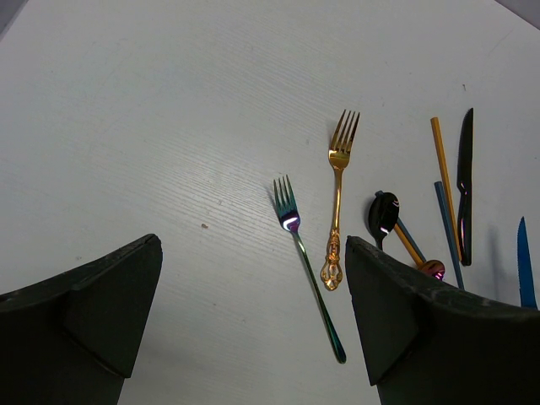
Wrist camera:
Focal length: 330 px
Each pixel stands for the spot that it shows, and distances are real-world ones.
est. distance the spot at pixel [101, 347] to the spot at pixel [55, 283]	2.3 centimeters
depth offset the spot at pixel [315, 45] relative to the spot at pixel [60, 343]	32.8 centimeters
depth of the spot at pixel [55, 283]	8.9 centimeters
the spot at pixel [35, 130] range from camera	31.2 centimeters
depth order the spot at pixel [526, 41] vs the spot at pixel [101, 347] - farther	the spot at pixel [526, 41]
